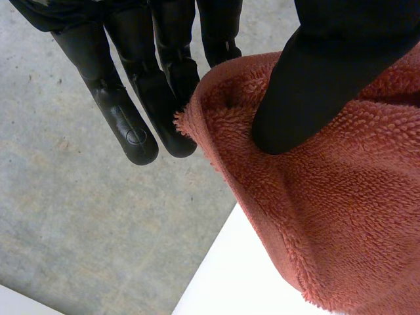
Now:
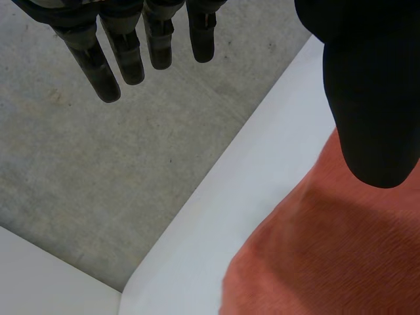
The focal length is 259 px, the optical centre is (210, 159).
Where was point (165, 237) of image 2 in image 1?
[194, 287]
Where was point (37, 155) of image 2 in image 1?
[50, 209]
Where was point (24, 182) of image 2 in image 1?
[38, 239]
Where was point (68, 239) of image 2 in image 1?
[89, 297]
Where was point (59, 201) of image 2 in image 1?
[76, 257]
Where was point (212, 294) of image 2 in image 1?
out of view
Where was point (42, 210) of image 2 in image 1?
[59, 268]
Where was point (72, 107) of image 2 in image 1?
[82, 153]
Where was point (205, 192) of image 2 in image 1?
[234, 233]
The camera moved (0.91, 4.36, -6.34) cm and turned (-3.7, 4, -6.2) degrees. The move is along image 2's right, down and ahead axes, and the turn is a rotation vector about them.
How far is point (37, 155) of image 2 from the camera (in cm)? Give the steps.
Match in image 1: (50, 209)
Lens distortion: small
Corrected for the turn = (50, 209) rotated by (3.7, -4, 6.2) degrees = (22, 175)
Parallax in y = 175 - 155 = 20 px
Pixels from centre = 175 - 159 = 16 px
Depth = (focal length × move down - pixels from centre × move ahead) / parallax = (259 × 4.36 - 16 × (-6.34)) / 20 = (1129.24 - (-101.44)) / 20 = 1230.68 / 20 = 61.5 cm
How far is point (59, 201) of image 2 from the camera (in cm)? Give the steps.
Match in image 1: (76, 257)
Lens distortion: small
Corrected for the turn = (76, 257) rotated by (3.7, -4, 6.2) degrees = (46, 226)
Parallax in y = 226 - 201 = 25 px
Pixels from centre = 226 - 159 = 67 px
Depth = (focal length × move down - pixels from centre × move ahead) / parallax = (259 × 4.36 - 67 × (-6.34)) / 25 = (1129.24 - (-424.78)) / 25 = 1554.02 / 25 = 62.2 cm
